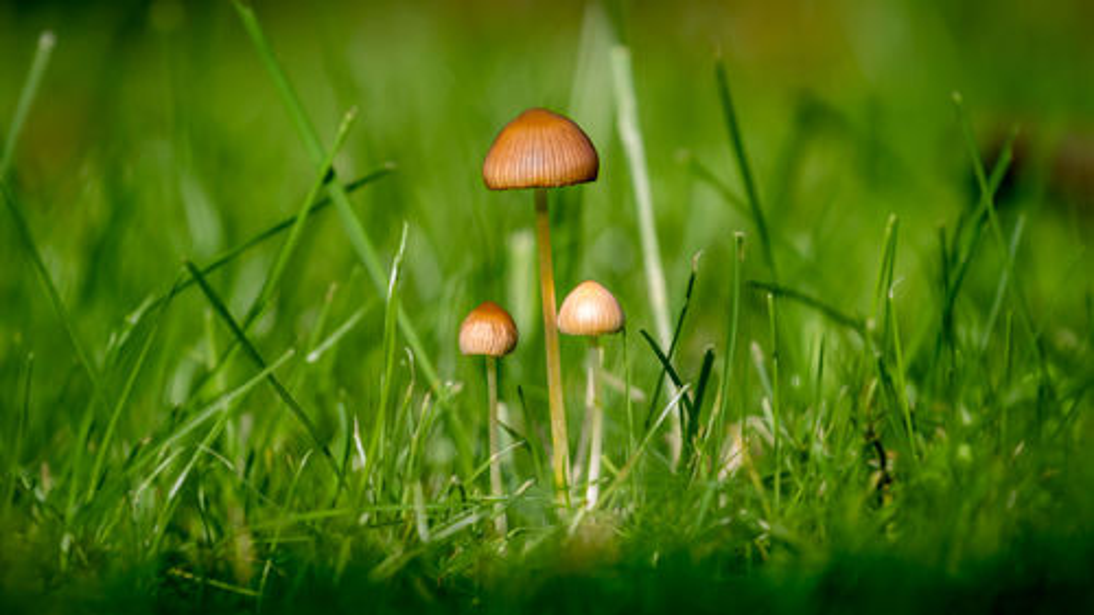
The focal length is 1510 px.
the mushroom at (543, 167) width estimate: 0.016 m
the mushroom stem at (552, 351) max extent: 0.049 m
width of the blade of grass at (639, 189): 0.003 m
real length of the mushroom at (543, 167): 0.058 m
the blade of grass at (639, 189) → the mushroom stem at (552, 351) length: 0.079 m
